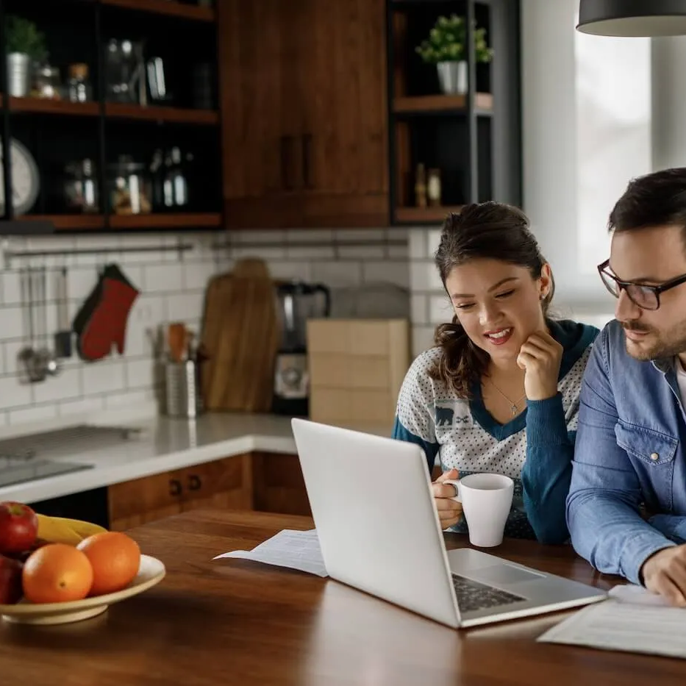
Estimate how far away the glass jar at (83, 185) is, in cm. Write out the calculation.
Opposite edges: (80, 159), (83, 213)
True span ~ 17.0 cm
Span in pixels = sqrt((83 - 80)**2 + (213 - 159)**2) = 54 px
Focal length ~ 1220 px
Distance from the camera = focal length * true span / span in pixels = 1220 * 17.0 / 54 = 384.1 cm
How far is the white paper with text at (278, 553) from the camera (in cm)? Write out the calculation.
Opposite edges: (218, 555), (327, 573)
True span ~ 18.3 cm
Span in pixels = sqrt((327 - 218)**2 + (573 - 555)**2) = 110 px
Distance from the camera = focal length * true span / span in pixels = 1220 * 18.3 / 110 = 203.0 cm
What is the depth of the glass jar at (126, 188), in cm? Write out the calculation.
Opposite edges: (129, 155), (129, 215)
True span ~ 19.5 cm
Span in pixels = 215 - 155 = 60 px
Distance from the camera = focal length * true span / span in pixels = 1220 * 19.5 / 60 = 396.5 cm
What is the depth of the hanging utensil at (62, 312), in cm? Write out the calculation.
Opposite edges: (63, 266), (63, 359)
True span ~ 30.8 cm
Span in pixels = 359 - 266 = 93 px
Distance from the camera = focal length * true span / span in pixels = 1220 * 30.8 / 93 = 404.0 cm
